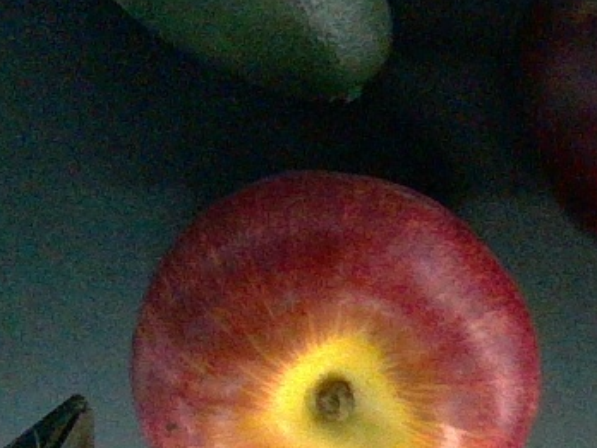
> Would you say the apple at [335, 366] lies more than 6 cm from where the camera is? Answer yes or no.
Yes
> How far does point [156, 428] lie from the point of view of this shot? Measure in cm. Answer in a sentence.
Its depth is about 11.8 cm.
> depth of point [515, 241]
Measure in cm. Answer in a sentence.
It's 17.0 cm away.
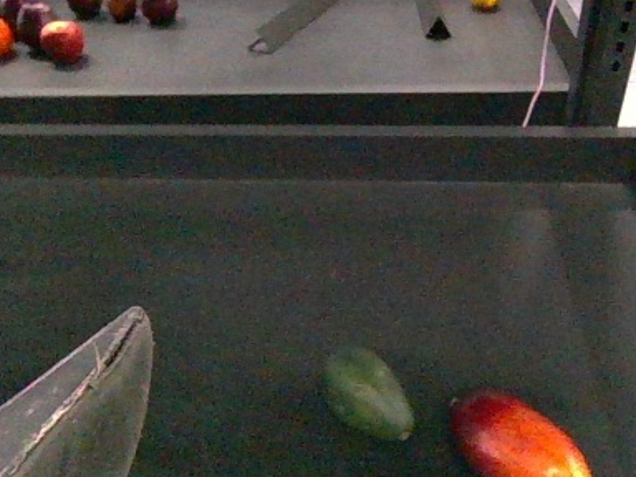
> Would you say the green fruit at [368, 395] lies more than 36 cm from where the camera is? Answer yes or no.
Yes
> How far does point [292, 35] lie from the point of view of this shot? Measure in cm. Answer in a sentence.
Its depth is about 124.8 cm.
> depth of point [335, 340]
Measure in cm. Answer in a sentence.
It's 63.5 cm away.
